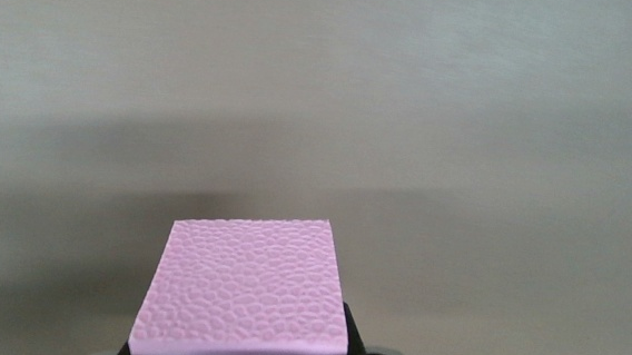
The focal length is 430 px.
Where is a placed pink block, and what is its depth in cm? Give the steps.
Position in the image: (237, 342)
Opposite edges: (135, 324), (345, 324)
Apparent size = 345 - 135 = 210 px
True size ~ 5.6 cm
Distance = focal length * true size / apparent size = 430 * 5.6 / 210 = 11.5 cm
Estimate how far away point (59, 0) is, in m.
0.26
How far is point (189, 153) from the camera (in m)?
0.27
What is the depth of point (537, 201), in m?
0.27
